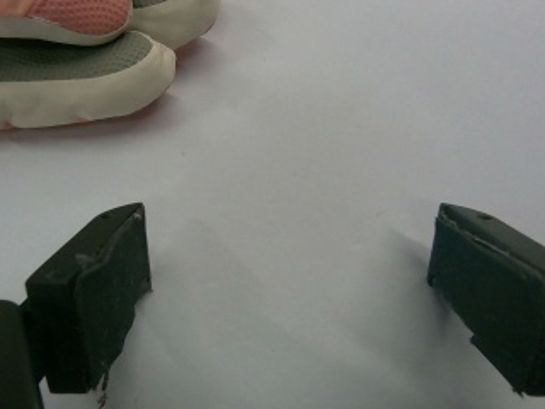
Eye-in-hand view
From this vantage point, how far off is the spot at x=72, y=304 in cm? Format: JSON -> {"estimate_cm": 5.7}
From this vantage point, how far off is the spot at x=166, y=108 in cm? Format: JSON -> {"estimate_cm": 13.5}
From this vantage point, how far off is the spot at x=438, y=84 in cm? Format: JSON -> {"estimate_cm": 14.4}
